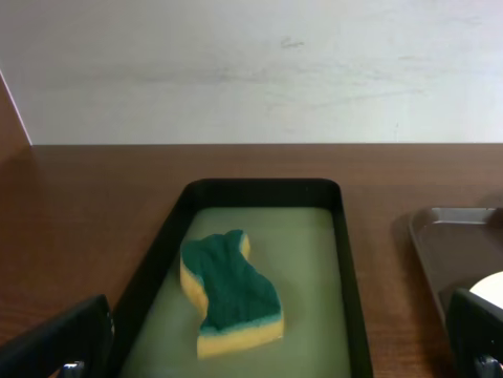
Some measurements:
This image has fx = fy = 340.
Q: Side of the green-and-yellow sponge with respect to the end effector: left or right?
A: Left
Q: What's the approach distance from the fingertips to the green-and-yellow sponge?
A: 5.4 inches
